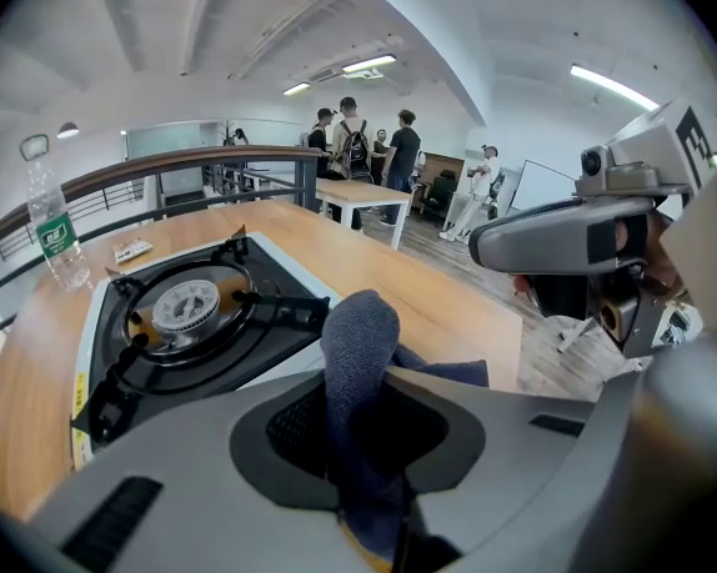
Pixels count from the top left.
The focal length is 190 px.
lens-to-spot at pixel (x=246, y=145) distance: 0.635 m.
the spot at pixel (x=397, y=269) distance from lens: 0.411 m.
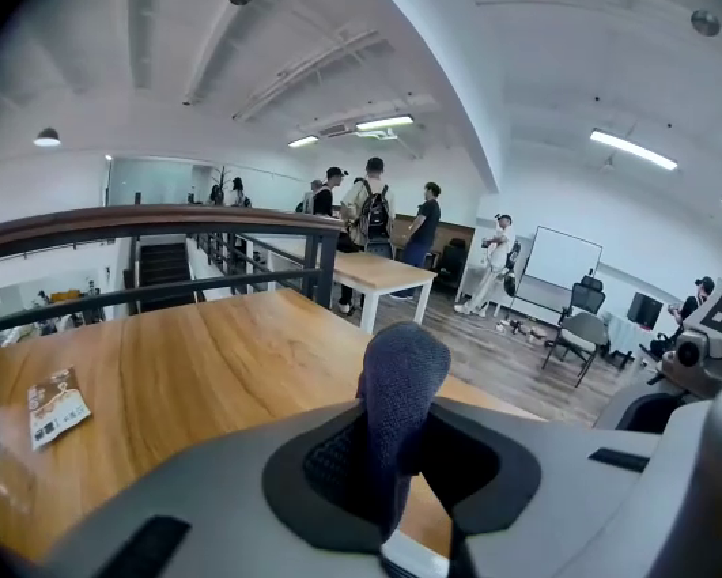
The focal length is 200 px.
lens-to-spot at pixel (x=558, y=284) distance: 2.542 m.
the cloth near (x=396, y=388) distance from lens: 0.079 m.
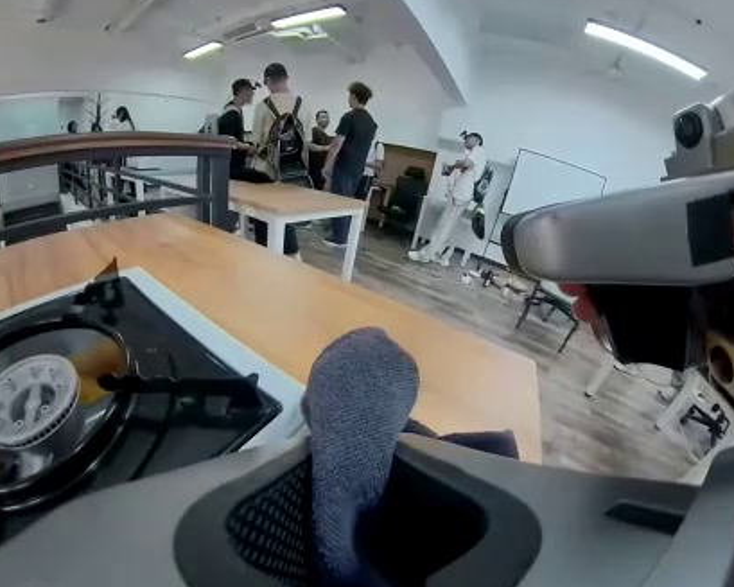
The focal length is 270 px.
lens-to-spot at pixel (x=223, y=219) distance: 0.993 m.
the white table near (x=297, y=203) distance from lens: 1.216 m.
